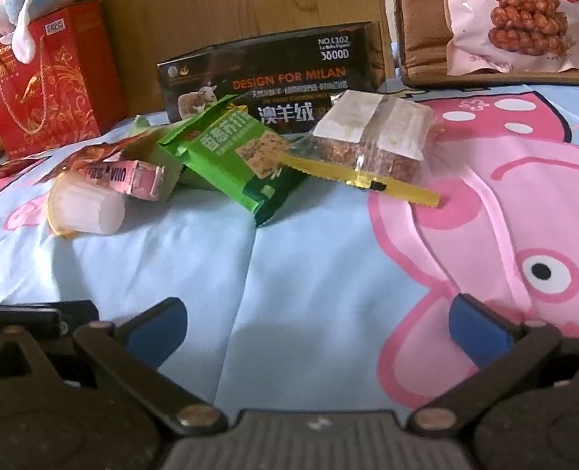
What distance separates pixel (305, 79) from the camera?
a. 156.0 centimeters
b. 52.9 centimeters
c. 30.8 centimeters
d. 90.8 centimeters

c

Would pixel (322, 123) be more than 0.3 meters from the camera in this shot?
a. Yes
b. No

b

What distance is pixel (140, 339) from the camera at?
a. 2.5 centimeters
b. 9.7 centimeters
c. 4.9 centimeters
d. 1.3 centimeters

b

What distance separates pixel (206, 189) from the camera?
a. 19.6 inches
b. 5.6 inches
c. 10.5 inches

c

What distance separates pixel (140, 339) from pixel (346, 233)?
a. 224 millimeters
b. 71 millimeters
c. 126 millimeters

c

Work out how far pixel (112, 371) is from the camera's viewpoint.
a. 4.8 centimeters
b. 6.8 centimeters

b

